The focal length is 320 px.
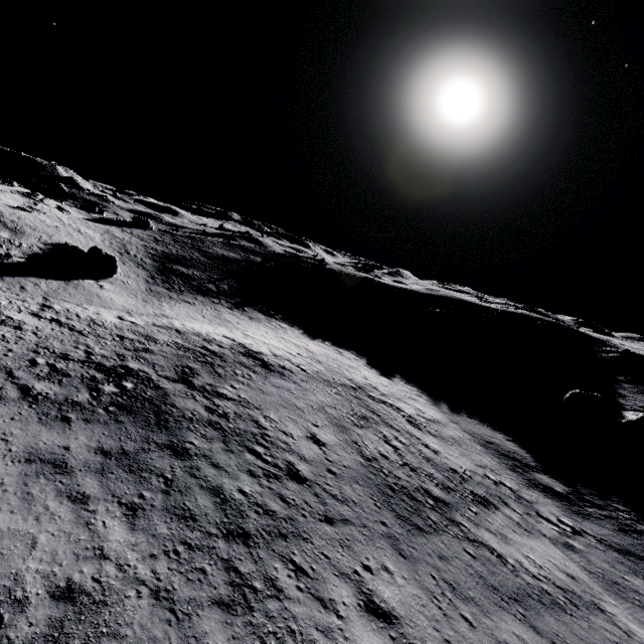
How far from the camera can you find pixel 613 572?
1477cm

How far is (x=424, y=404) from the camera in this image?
27219 mm

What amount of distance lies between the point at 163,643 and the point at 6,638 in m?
3.27

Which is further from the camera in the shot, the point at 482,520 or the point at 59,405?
the point at 482,520

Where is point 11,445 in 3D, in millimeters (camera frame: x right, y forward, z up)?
(-11139, 11555, -4423)

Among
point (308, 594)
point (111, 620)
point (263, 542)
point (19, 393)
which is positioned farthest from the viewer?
point (19, 393)

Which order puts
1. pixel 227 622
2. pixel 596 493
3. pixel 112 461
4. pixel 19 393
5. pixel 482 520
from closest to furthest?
pixel 227 622
pixel 112 461
pixel 19 393
pixel 482 520
pixel 596 493

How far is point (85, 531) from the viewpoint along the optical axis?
960cm

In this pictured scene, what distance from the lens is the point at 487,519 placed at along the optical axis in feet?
51.7

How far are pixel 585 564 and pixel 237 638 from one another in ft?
52.8

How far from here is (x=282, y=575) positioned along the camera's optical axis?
10.2 meters

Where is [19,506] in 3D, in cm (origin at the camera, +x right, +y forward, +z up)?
(-908, 966, -554)

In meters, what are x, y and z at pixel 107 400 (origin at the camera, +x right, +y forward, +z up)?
(-10.17, 15.24, -3.74)

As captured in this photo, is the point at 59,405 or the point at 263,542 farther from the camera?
the point at 59,405

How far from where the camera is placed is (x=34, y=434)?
12.3 metres

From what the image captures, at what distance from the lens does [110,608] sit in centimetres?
810

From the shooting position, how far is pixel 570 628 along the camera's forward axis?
1153 cm

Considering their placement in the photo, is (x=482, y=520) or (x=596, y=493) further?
(x=596, y=493)

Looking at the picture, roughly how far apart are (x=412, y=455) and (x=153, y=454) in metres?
13.6

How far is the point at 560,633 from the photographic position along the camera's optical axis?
11242mm

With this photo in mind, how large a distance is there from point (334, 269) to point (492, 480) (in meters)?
52.7

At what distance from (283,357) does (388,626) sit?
1895cm

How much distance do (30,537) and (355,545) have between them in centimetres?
1010
